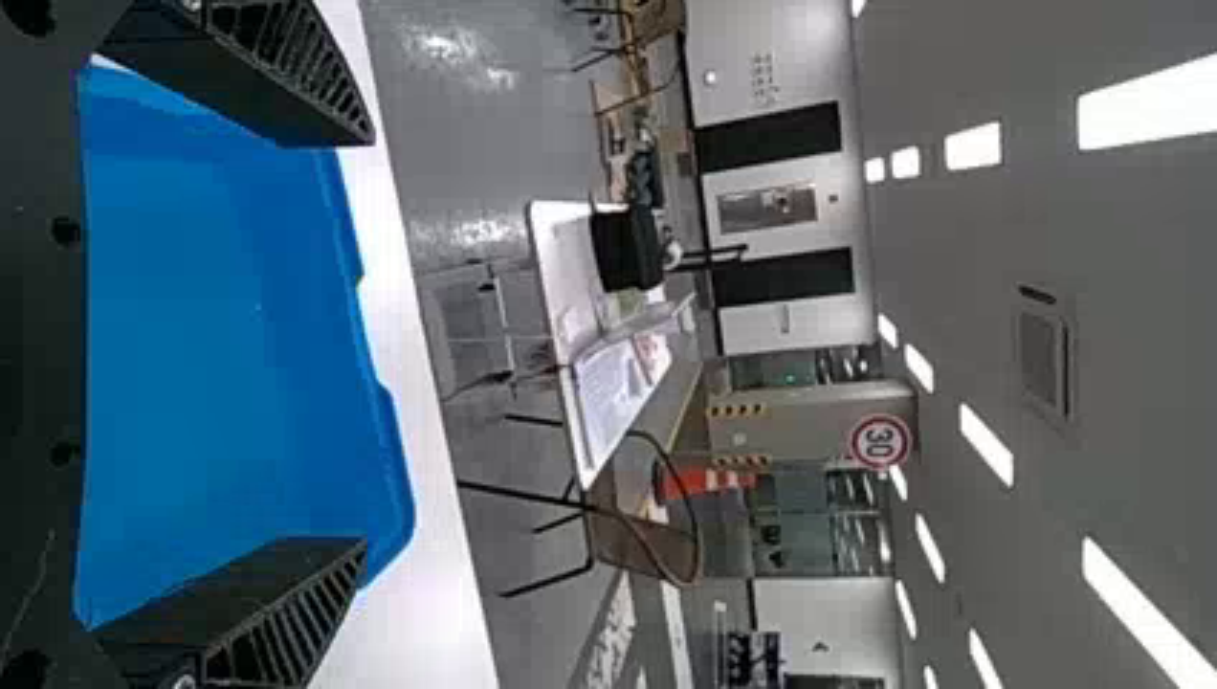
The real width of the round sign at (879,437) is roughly 45.0 cm.
